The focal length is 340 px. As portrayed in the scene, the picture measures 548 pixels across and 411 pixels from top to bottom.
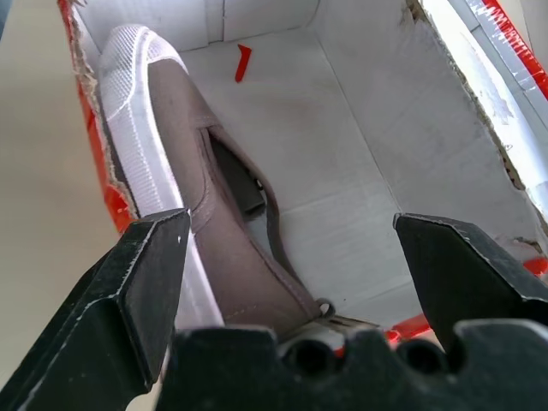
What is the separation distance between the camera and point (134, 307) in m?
0.061

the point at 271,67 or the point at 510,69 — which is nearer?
the point at 510,69

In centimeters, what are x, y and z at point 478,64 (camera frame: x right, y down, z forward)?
(9.0, -6.1, 14.4)

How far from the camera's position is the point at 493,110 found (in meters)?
0.136

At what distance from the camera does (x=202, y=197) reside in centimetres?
13.3

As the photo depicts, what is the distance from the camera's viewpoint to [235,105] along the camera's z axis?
0.714 feet

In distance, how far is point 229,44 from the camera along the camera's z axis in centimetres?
23.3

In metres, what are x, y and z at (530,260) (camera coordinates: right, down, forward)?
(0.101, 0.022, 0.129)

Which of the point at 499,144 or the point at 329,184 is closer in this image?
the point at 499,144

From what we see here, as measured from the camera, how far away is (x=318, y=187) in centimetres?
20.8

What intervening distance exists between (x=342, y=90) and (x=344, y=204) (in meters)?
0.085

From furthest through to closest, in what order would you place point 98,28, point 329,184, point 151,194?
point 329,184 → point 98,28 → point 151,194

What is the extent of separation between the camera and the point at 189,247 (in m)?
0.102

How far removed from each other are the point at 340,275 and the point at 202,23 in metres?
0.173

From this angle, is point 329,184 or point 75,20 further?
point 329,184

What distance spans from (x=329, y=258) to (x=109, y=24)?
164mm

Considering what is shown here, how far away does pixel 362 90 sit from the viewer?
217 mm

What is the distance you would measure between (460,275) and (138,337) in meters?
0.067

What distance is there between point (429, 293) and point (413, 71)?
4.98 inches

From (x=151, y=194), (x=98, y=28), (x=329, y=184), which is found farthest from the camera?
(x=329, y=184)

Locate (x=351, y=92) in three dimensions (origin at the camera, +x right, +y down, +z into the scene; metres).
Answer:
(0.055, -0.077, 0.228)

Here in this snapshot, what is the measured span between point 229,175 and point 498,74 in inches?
5.31

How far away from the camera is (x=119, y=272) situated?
0.062 meters
